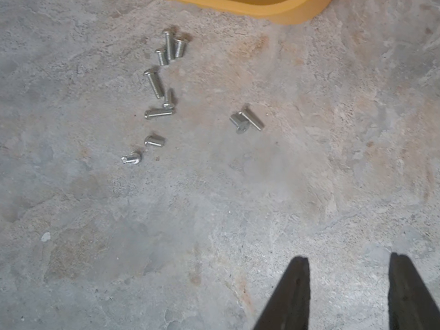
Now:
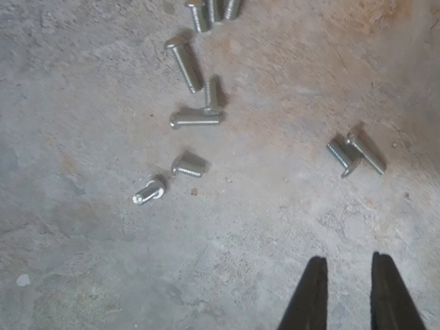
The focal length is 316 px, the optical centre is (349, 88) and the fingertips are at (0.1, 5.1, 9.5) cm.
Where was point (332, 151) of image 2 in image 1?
[234, 121]
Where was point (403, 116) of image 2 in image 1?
[270, 98]
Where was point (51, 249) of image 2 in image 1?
[67, 210]
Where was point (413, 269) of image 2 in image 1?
[285, 188]
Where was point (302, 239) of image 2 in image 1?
[220, 179]
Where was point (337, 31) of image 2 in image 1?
[233, 58]
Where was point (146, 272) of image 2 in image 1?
[126, 217]
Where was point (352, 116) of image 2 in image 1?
[244, 101]
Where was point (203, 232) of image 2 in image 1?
[162, 183]
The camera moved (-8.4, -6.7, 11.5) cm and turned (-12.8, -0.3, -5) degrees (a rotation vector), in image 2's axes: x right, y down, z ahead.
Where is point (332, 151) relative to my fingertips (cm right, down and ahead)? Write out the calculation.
Same point in image 1: (234, 121)
Lens distortion: small
Corrected for the turn = (234, 121) rotated by (12.8, 0.3, 5) degrees = (236, 40)
Shift in y = 40 - 151 = -111 px
Pixels from centre = 40 - 88 = -48 px
Depth = (focal length * move down - pixels from centre * move ahead) / shift = (316 * (-6.7) - (-48) * 11.5) / (-111) = (-2117.2 - (-552)) / (-111) = -1565.2 / (-111) = 14.1 cm
Right of the camera: about -0.7 cm
Down from the camera: about 2.6 cm
Offset = (right, down, depth) - fingertips = (-0.7, 2.6, 14.1) - (0.1, 5.1, 9.5) = (-0.8, -2.5, 4.6) cm
Would the fingertips close on that exact spot? no
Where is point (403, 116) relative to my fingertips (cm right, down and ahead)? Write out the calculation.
Same point in image 1: (270, 98)
Lens distortion: small
Corrected for the turn = (270, 98) rotated by (12.8, 0.3, 5) degrees = (273, 20)
Shift in x = 273 - 403 = -130 px
Pixels from centre = 273 - 349 = -76 px
Depth = (focal length * move right - pixels from centre * move ahead) / shift = (316 * (-8.4) - (-76) * 11.5) / (-130) = (-2654.4 - (-874)) / (-130) = -1780.4 / (-130) = 13.7 cm
Right of the camera = (x - centre x) * depth / focal length = (403 - 349) * 13.7 / 316 = 2.3 cm
Down from the camera = (y - centre y) * depth / focal length = (116 - 88) * 13.7 / 316 = 1.2 cm
Offset = (right, down, depth) - fingertips = (2.3, 1.2, 13.7) - (0.1, 5.1, 9.5) = (2.2, -3.9, 4.2) cm
Would the fingertips close on that exact spot? no
